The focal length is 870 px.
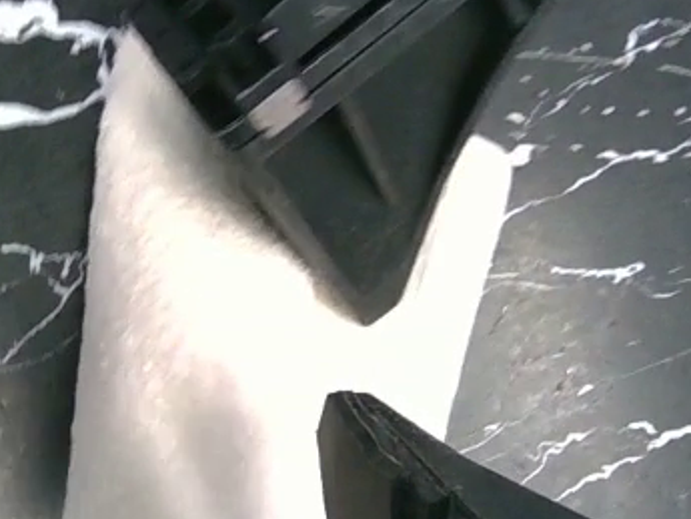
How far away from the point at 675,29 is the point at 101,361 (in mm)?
197

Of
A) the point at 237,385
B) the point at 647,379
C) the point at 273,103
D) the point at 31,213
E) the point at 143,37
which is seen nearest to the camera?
the point at 273,103

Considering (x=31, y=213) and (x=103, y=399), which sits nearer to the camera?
(x=103, y=399)

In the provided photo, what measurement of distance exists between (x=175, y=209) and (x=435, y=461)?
0.366 ft

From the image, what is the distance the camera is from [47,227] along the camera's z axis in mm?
231

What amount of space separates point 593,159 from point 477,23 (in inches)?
3.99

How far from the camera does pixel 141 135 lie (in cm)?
20.5

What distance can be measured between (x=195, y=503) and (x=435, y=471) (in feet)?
0.32

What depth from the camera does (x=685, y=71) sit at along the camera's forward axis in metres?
0.28

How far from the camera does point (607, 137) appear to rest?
27.3 centimetres

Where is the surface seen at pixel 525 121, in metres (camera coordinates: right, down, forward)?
(0.050, -0.039, 0.268)

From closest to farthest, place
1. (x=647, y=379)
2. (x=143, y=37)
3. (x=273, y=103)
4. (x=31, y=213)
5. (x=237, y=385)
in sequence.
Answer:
(x=273, y=103) → (x=143, y=37) → (x=237, y=385) → (x=31, y=213) → (x=647, y=379)

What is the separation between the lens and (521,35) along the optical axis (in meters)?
0.18

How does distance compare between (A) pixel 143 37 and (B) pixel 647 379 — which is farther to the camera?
(B) pixel 647 379

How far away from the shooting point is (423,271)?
0.776 feet

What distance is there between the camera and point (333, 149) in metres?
0.19

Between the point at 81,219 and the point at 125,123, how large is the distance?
0.130 feet

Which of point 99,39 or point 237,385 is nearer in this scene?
point 237,385

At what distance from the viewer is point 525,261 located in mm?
263

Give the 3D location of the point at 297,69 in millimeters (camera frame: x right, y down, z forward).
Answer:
(-9, -32, 151)

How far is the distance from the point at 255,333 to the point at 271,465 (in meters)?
0.03

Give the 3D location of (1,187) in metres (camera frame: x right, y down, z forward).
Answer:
(-0.095, -0.020, 0.229)

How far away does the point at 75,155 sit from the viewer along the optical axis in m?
0.23
